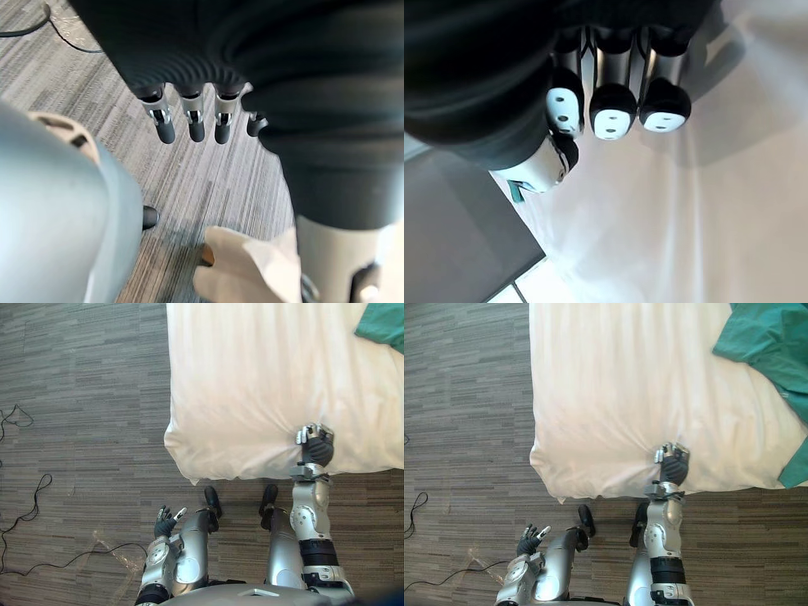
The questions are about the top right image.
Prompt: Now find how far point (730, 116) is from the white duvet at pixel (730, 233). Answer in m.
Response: 0.084

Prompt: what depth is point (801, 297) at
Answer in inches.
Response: 6.0

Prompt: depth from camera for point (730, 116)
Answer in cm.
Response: 13.5

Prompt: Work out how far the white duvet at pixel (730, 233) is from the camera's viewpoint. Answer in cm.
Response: 16.9

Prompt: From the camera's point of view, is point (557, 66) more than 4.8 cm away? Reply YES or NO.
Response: YES

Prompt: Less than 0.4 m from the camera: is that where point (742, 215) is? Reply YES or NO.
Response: YES

